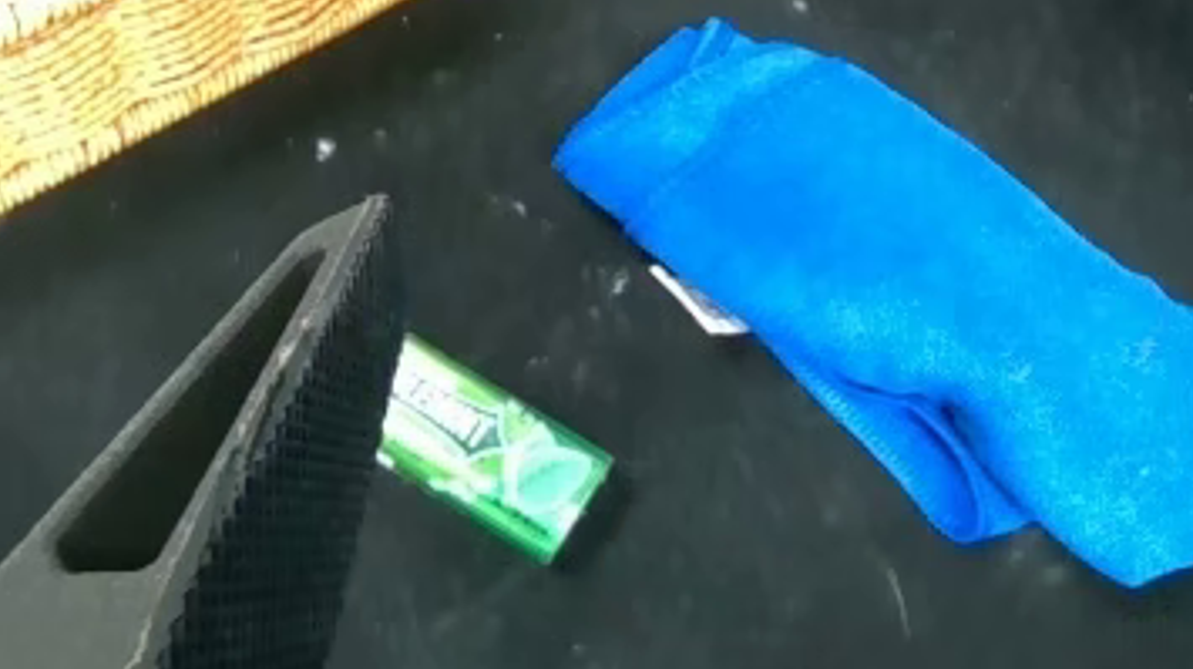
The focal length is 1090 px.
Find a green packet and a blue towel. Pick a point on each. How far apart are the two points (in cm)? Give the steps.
Green packet: at (475, 445), depth ≈ 26.7 cm
Blue towel: at (1043, 391), depth ≈ 26.6 cm
Difference across the image ≈ 14.0 cm
Depth difference = 26.7 - 26.6 = 0.1 cm
Distance = sqrt(difference across the image^2 + depth difference^2) = sqrt(14.0^2 + 0.1^2) = 14.0 cm
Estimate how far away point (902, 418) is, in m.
0.30
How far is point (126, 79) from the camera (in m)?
0.28
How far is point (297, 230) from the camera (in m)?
0.30
